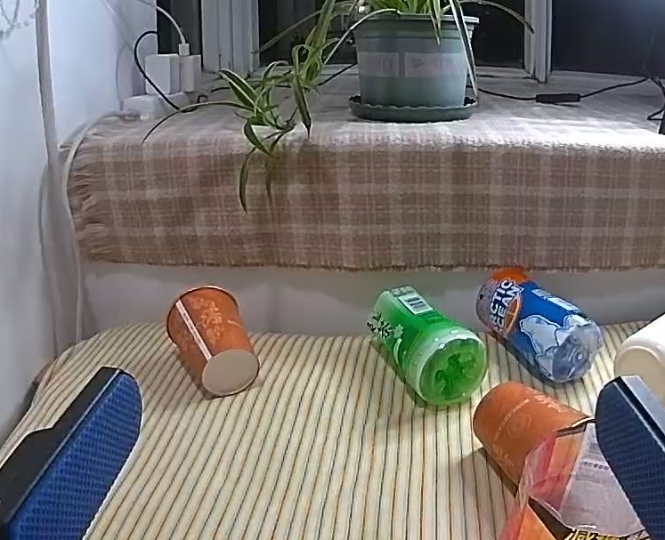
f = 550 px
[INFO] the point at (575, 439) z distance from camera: 263 mm
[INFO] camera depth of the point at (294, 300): 576 mm
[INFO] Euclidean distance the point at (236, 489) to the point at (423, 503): 129 mm
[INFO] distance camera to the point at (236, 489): 362 mm
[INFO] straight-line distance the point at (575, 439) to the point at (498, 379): 206 mm
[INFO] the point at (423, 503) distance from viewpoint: 344 mm
